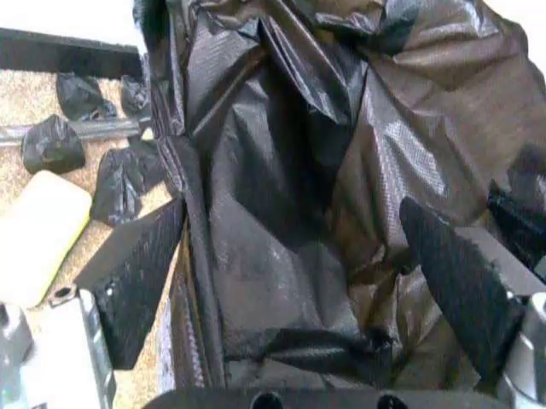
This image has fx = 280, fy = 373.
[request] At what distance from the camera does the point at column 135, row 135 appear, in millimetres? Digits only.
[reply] 413
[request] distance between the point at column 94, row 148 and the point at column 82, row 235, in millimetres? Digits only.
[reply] 98
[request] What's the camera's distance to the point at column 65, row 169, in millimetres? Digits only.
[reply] 361
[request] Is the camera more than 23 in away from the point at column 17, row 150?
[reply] No
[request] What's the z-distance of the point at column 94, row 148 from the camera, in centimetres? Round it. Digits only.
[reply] 39
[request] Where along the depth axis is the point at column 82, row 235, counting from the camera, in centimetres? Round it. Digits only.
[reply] 35
